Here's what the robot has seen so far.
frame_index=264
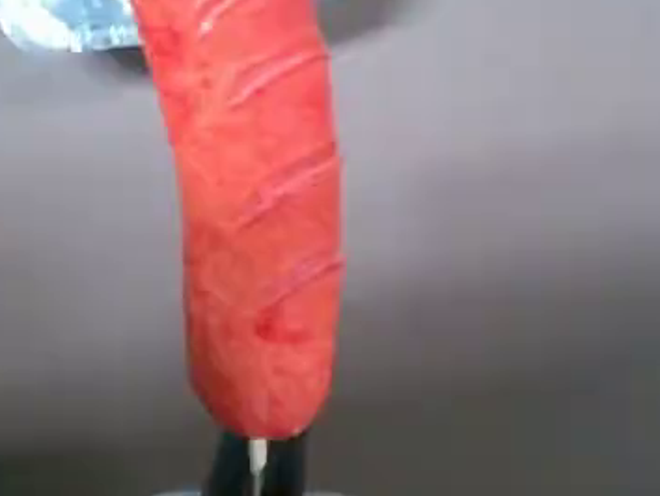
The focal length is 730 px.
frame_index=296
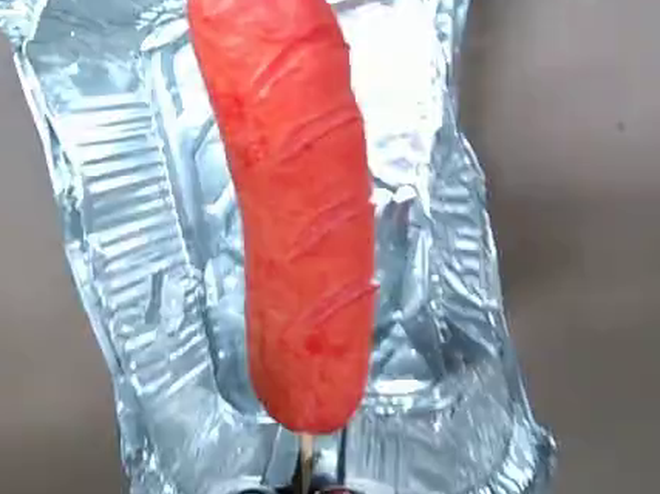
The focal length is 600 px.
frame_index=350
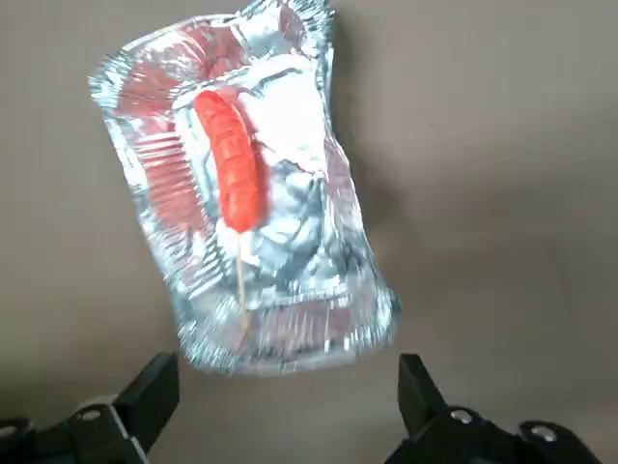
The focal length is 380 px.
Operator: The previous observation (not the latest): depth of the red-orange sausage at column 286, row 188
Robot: About 10.6 centimeters from the camera.
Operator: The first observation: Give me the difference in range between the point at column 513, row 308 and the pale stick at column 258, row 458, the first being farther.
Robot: Estimated 20.8 centimeters.
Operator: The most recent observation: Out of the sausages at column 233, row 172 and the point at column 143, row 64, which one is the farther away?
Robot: It would be the sausages at column 233, row 172.
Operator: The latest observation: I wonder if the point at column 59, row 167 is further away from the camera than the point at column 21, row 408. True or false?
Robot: False.
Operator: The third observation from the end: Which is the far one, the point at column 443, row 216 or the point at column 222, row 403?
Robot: That's the point at column 443, row 216.
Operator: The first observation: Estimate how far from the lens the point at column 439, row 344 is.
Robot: 34.5 centimeters or so.
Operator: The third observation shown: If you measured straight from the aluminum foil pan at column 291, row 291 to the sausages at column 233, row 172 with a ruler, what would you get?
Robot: I'd say 9.7 centimeters.
